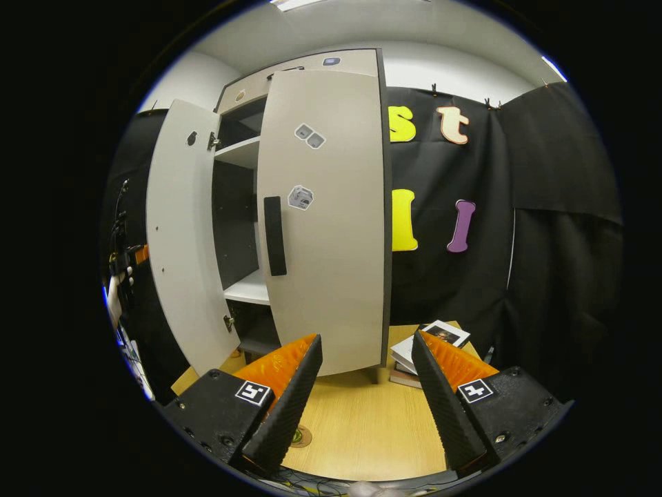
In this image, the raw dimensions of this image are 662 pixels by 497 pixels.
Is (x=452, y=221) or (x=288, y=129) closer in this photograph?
(x=288, y=129)

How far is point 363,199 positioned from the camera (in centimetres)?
38.5

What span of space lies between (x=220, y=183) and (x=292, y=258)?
1.447 ft

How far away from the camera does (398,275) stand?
0.983 m

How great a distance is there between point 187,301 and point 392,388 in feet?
2.144

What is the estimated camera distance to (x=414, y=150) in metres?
0.852

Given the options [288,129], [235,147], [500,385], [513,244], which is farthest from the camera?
[513,244]

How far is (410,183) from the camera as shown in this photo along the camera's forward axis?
34.90 inches

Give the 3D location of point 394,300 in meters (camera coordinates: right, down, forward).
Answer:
(0.321, 0.303, 1.012)

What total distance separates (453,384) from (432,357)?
1.13 inches

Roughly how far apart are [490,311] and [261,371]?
4.363 feet

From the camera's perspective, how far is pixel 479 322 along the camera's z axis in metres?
0.940

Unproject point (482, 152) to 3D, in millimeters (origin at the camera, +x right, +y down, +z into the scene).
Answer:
(790, -637, 780)

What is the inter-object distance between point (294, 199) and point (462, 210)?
0.886 meters

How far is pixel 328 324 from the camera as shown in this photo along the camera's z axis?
42.3 centimetres

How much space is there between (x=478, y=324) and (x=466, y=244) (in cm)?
59.0

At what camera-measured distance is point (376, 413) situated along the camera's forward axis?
371 millimetres

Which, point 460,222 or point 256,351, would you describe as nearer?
point 256,351

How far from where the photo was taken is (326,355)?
0.437m

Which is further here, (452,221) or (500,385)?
(452,221)

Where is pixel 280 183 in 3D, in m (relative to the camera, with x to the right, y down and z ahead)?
(-0.095, -0.135, 0.354)

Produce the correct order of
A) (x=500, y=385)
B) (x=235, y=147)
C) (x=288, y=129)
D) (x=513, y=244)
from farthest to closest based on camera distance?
(x=513, y=244), (x=235, y=147), (x=288, y=129), (x=500, y=385)

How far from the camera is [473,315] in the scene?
948mm
